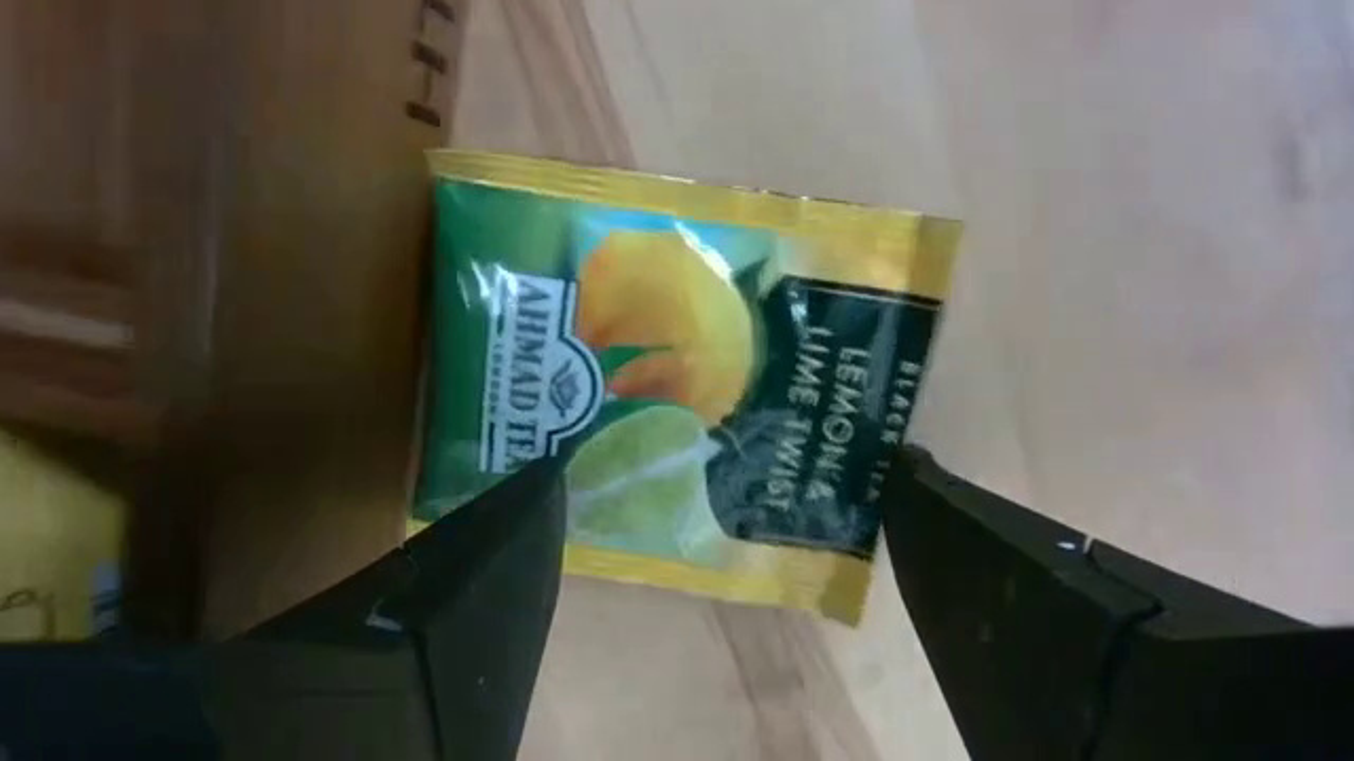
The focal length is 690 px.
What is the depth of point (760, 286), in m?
0.100
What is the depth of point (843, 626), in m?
0.116
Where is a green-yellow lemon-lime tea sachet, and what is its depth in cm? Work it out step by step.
Pixel: (684, 324)
Edge pixels: (434, 338), (907, 422)
Size in the image = sqrt((907 - 434)^2 + (422 - 338)^2) = 480 px
Real size ≈ 7.2 cm
Distance from the camera = focal length * real size / size in the image = 690 * 7.2 / 480 = 10.3 cm
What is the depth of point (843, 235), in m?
0.099
